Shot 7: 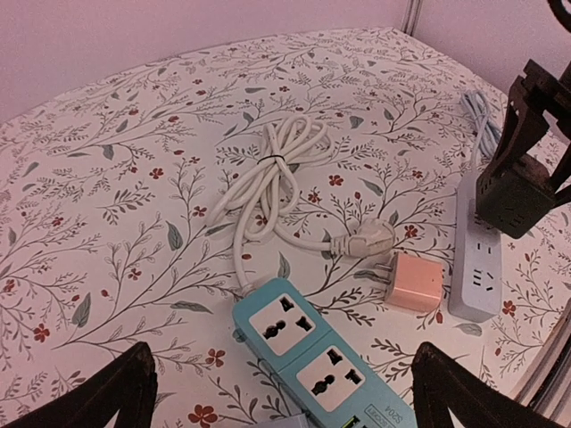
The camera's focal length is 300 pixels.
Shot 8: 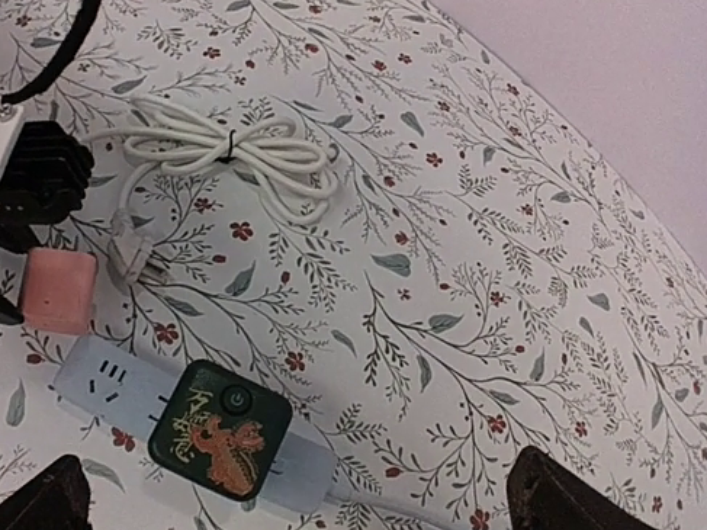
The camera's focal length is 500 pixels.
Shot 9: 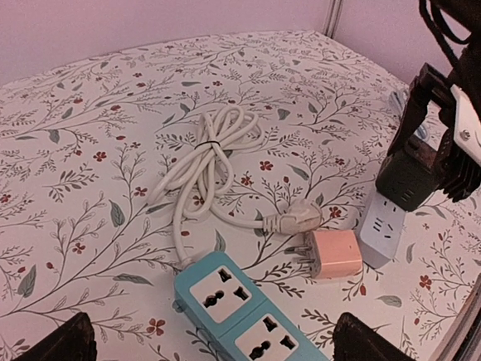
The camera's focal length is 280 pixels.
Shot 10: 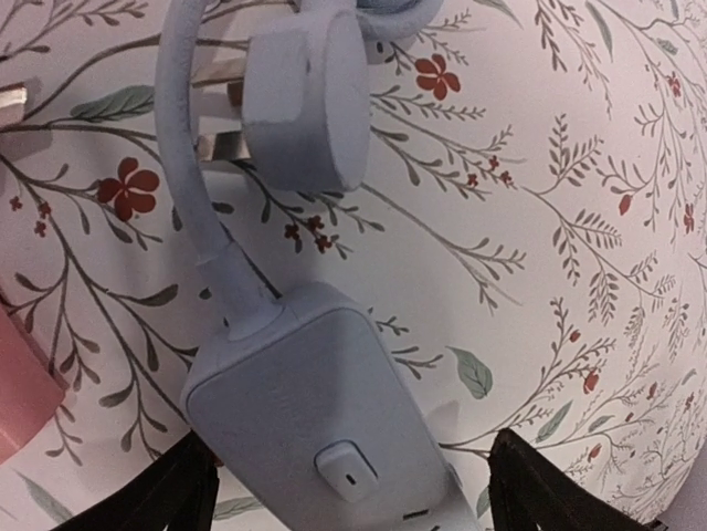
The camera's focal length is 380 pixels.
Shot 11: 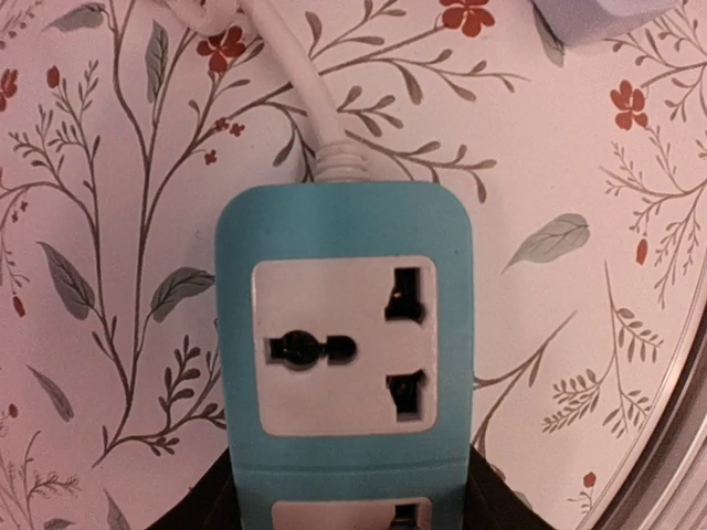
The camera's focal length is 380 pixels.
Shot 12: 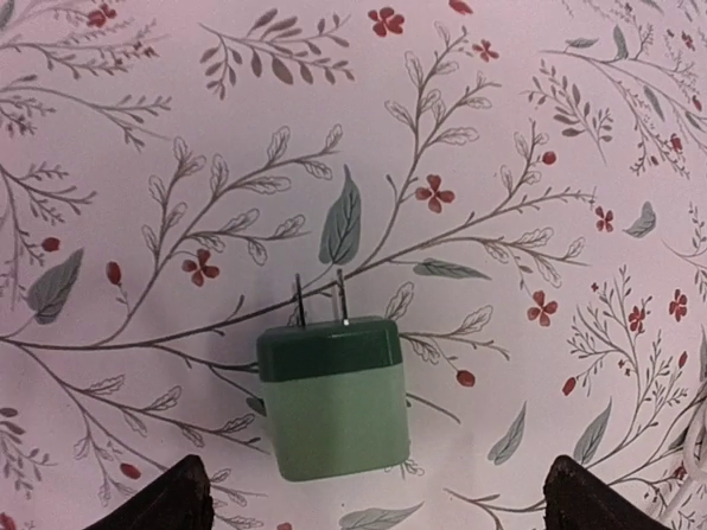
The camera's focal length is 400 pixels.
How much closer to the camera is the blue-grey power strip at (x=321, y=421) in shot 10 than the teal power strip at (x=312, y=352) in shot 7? 10.9 centimeters.
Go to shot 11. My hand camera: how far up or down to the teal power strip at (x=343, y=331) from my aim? 4.7 centimeters up.
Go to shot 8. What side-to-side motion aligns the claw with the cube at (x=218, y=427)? 3.5 centimeters to the left.
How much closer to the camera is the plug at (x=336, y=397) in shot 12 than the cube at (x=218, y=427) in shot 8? 10.7 centimeters.
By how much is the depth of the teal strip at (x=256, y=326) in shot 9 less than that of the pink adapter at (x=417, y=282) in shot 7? 4.2 centimeters.
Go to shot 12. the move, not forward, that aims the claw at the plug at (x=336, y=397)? 1.1 centimeters to the left / 1.2 centimeters up.
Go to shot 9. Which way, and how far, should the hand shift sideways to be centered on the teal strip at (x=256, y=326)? 3.0 centimeters to the right.
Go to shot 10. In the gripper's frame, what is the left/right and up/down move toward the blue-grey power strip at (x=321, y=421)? 0.6 centimeters to the left / 2.6 centimeters up.
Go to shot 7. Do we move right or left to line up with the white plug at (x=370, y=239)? Right.
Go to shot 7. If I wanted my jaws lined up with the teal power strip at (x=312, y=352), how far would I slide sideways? 1.9 centimeters to the right.
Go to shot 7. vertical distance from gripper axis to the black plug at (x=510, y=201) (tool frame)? 0.9 centimeters up.
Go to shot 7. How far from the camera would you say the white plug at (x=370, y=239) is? 23.9 centimeters.
